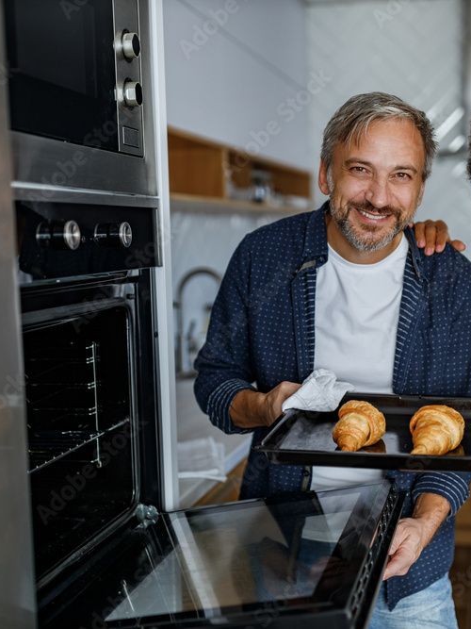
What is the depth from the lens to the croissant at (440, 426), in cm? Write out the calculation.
Opposite edges: (409, 428), (464, 428)
Actual size across the line of sight ~ 8.5 cm
Size in the image = 464 - 409 = 55 px
Focal length ~ 700 px
Distance from the camera = focal length * actual size / size in the image = 700 * 8.5 / 55 = 108.2 cm
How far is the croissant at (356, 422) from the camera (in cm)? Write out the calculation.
Opposite edges: (332, 430), (385, 430)
Actual size across the line of sight ~ 8.2 cm
Size in the image = 385 - 332 = 53 px
Distance from the camera = focal length * actual size / size in the image = 700 * 8.2 / 53 = 108.3 cm
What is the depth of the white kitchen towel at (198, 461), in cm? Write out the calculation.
Opposite edges: (177, 458), (224, 458)
Actual size across the line of sight ~ 13.7 cm
Size in the image = 224 - 177 = 47 px
Distance from the camera = focal length * actual size / size in the image = 700 * 13.7 / 47 = 204.0 cm
